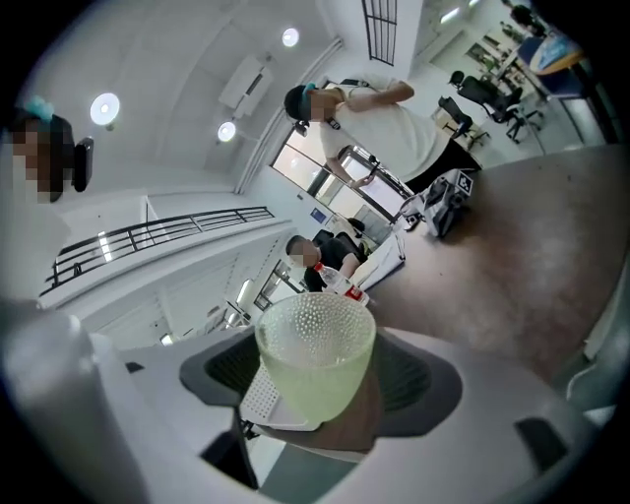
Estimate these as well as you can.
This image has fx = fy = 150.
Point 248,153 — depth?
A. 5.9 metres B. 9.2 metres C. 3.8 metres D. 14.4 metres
C.
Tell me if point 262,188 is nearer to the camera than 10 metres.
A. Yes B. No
A.
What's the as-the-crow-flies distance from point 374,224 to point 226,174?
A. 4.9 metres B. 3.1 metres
A.
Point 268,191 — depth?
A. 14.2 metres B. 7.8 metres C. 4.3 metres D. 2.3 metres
C.
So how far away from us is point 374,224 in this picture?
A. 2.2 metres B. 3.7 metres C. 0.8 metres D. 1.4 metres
B.
